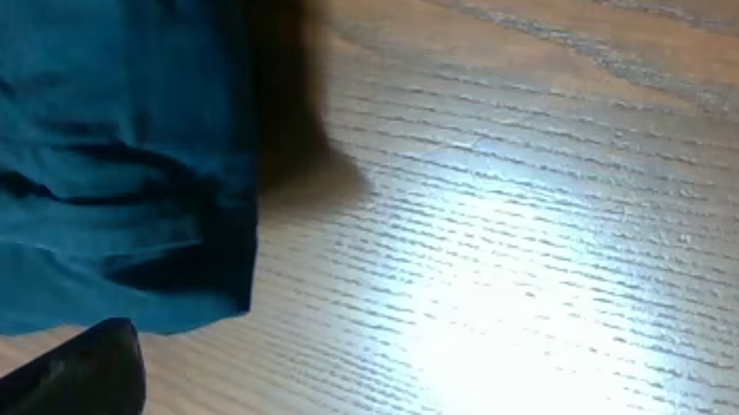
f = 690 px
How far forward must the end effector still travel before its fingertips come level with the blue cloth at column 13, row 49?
12.9 centimetres
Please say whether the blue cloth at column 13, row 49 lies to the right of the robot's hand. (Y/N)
N
